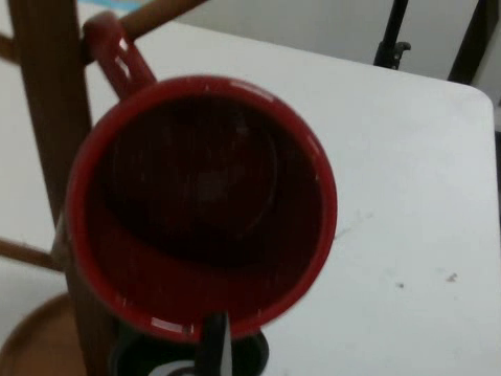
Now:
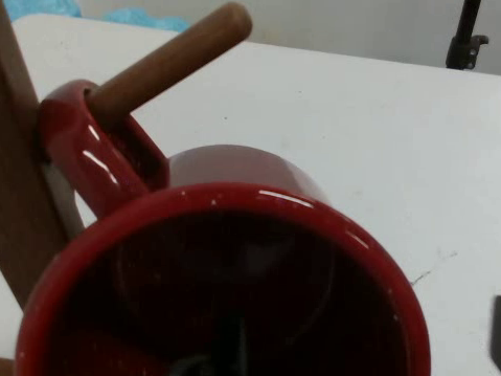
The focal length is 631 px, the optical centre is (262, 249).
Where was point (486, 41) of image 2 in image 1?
[409, 47]
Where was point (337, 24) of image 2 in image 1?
[279, 23]
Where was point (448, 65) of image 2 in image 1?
[375, 65]
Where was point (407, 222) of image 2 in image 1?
hidden
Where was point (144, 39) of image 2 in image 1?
hidden
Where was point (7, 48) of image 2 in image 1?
out of view
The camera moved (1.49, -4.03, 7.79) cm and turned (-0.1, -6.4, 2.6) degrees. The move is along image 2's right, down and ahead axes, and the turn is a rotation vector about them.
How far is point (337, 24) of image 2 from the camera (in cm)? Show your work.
Same point in image 1: (279, 23)
Lens distortion: small
Corrected for the turn = (279, 23) rotated by (0.1, 6.4, -2.6) degrees = (340, 18)
Disparity in y = 18 - 24 = -6 px, too small to triangulate
Estimated depth ≈ 105.3 cm
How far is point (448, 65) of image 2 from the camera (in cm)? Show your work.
Same point in image 1: (375, 65)
Lens distortion: small
Corrected for the turn = (375, 65) rotated by (0.1, 6.4, -2.6) degrees = (441, 52)
Disparity in y = 52 - 65 = -13 px
Pixels from centre = 52 - 249 = -197 px
Depth = (focal length × move down - pixels from centre × move ahead) / disparity = (631 × (-4.03) - (-197) × 7.79) / (-13) = (-2542.93 - (-1534.63)) / (-13) = -1008.3 / (-13) = 77.6 cm
